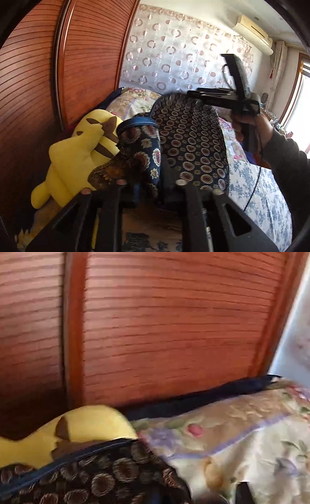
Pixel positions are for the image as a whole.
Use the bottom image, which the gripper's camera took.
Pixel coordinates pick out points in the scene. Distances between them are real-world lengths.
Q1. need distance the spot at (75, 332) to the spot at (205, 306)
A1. about 38.3 centimeters

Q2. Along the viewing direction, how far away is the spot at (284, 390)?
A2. about 87.1 centimeters

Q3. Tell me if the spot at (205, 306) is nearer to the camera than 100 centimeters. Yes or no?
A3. yes

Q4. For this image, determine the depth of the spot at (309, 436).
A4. about 70.1 centimeters

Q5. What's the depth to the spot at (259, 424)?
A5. about 67.8 centimeters

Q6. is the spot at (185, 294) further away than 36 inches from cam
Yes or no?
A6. no

